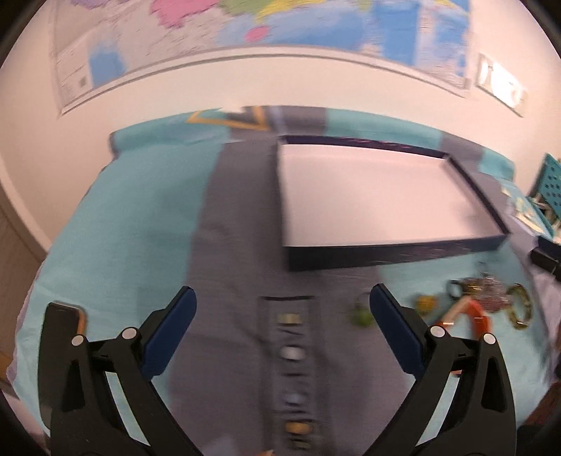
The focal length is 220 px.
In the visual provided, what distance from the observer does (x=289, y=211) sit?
0.711 feet

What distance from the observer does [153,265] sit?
17.1cm

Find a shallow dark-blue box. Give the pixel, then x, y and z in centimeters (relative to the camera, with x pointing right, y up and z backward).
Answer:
[393,250], at (8.9, -2.0, -15.8)

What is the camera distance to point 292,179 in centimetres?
25.3

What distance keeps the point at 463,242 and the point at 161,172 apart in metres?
0.387

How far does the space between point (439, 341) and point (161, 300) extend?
7.24 inches

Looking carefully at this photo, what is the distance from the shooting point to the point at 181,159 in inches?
11.64

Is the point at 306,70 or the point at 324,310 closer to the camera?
the point at 324,310

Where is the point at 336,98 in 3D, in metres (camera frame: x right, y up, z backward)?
(0.094, 0.222, -0.321)

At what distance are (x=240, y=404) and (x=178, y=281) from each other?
11.0 centimetres

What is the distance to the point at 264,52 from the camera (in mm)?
260

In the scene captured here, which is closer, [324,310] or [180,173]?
[324,310]

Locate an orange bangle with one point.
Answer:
(473, 312)

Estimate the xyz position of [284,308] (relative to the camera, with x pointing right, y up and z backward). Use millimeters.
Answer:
(1, -61, -152)

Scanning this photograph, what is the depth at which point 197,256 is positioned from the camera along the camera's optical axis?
180mm

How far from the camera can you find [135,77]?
25.8cm

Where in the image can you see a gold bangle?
[522,308]

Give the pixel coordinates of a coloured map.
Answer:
[280,24]

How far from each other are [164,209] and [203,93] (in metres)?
0.229

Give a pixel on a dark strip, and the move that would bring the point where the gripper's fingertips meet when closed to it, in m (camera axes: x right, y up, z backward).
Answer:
(292, 354), offset (0.007, -0.052, 0.002)

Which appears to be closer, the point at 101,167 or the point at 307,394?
the point at 307,394

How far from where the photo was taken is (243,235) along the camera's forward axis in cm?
19.6
